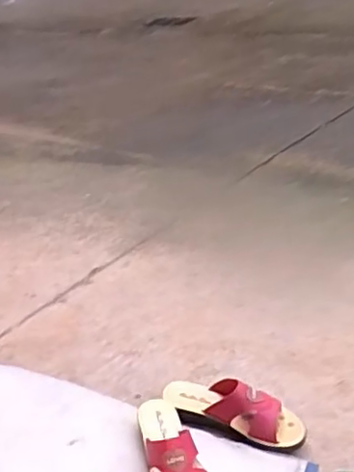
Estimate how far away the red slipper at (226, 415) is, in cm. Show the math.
Edge pixels: (166, 385), (306, 436)
True size across the line of sight ≈ 24.5 cm
Apparent size = √((306 − 166)² + (436 − 385)²) = 149 px
Focal length ≈ 570 px
Depth = focal length × true size ÷ apparent size = 570 × 24.5 ÷ 149 = 93.7 cm
